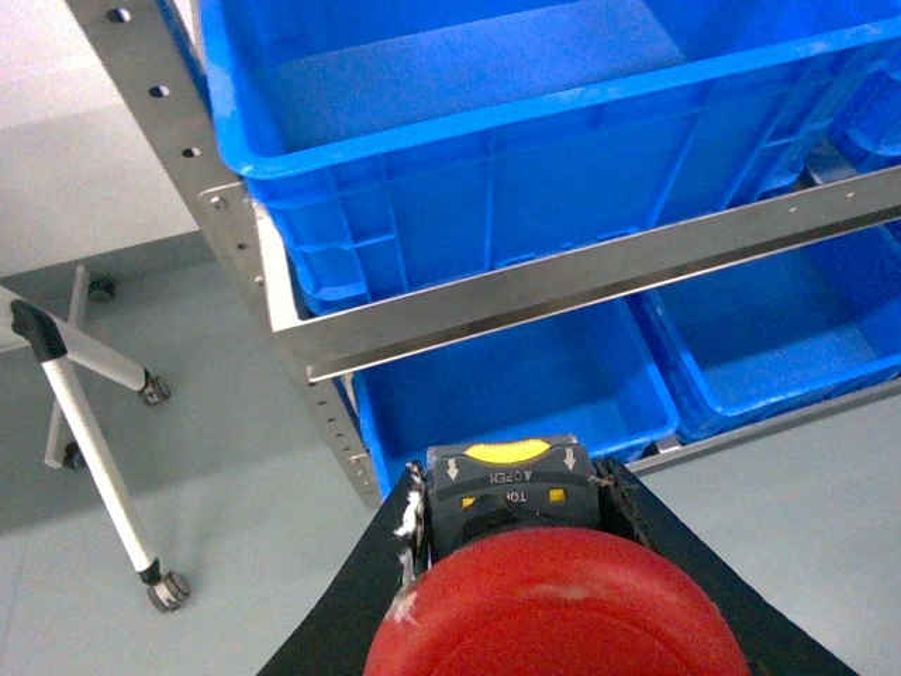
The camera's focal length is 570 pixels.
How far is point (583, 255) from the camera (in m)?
0.447
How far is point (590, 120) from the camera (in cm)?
32.9
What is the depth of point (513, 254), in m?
0.436
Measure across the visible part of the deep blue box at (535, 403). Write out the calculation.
True size ≈ 42.3 cm
Edges: (368, 449), (657, 371)
Size in pixels = √((657 − 368)² + (449 − 371)²) = 299 px
